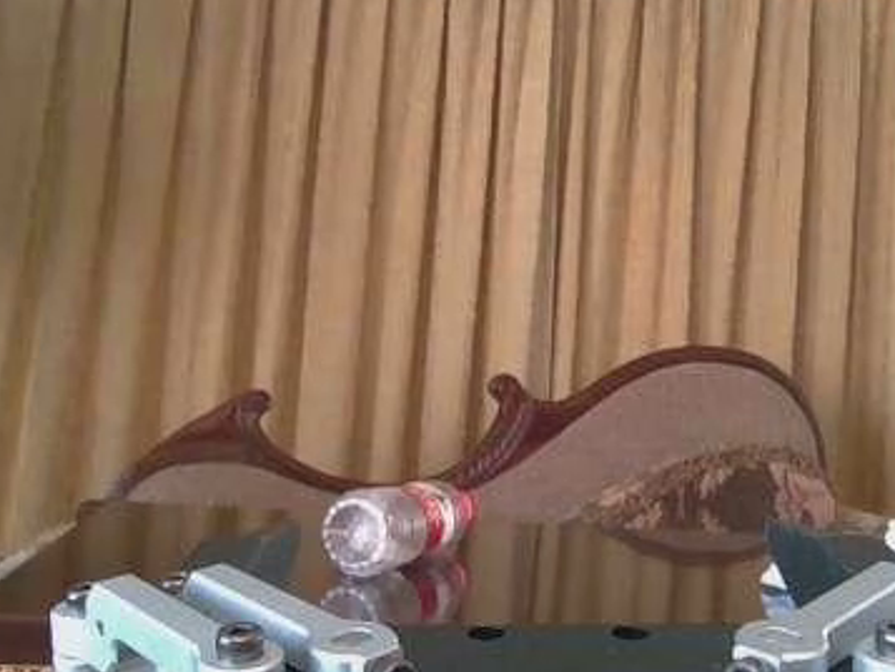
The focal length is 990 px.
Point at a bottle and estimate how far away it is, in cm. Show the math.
Pixel: (377, 530)
Endpoints: (393, 487), (403, 564)
Size in pixels = √((403 − 393)² + (564 − 487)²) = 78 px
Physical size ≈ 5.7 cm
Depth = focal length × physical size ÷ size in pixels = 990 × 5.7 ÷ 78 = 72.3 cm
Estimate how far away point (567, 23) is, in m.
2.930
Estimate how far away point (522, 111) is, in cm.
283.4
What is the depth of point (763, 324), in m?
3.004
